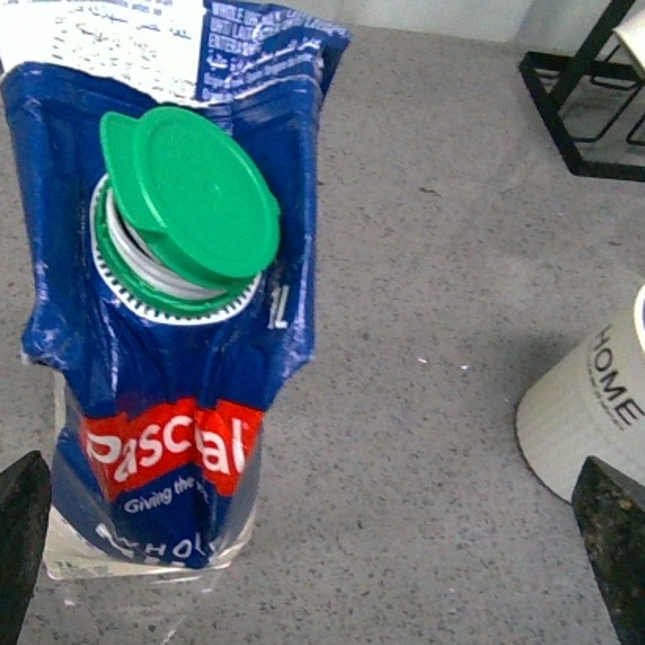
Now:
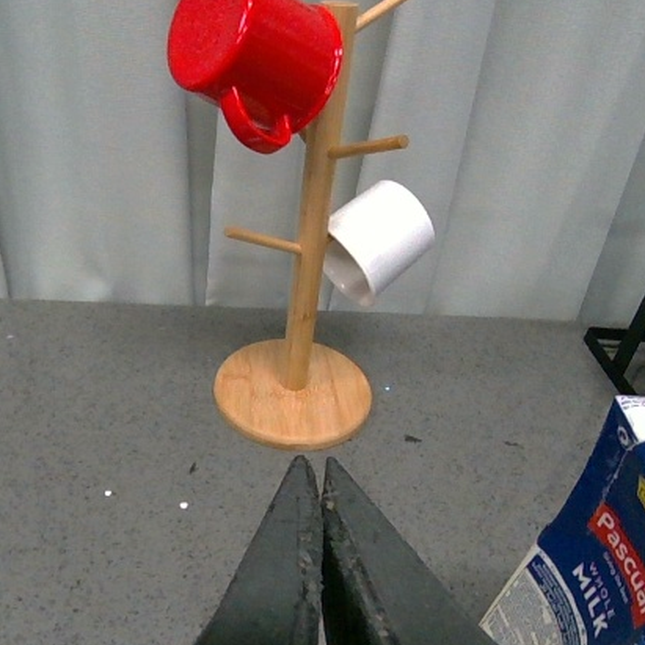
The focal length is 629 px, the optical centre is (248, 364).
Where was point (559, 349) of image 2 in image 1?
[490, 77]
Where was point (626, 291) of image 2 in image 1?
[576, 8]
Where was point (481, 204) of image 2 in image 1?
out of view
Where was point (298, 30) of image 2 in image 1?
out of view
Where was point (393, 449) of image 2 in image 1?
hidden
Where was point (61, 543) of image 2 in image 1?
out of view
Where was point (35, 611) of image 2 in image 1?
out of view
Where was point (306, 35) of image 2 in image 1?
out of view
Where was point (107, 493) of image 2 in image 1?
out of view
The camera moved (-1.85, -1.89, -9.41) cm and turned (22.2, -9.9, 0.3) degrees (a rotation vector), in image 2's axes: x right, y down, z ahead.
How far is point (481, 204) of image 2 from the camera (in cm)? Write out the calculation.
Same point in image 1: out of view, so can't triangulate
Estimated depth ≈ 58.5 cm
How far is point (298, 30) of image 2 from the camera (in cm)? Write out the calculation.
Same point in image 1: out of view, so can't triangulate
Estimated depth ≈ 32.3 cm
